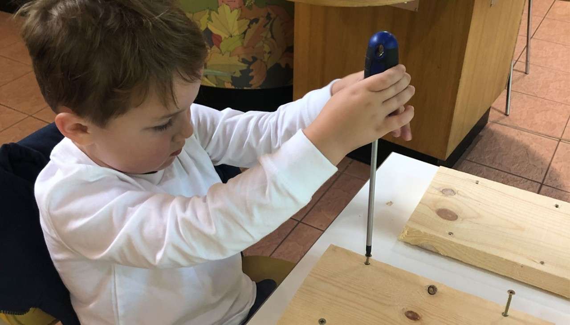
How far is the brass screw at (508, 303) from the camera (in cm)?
62.4
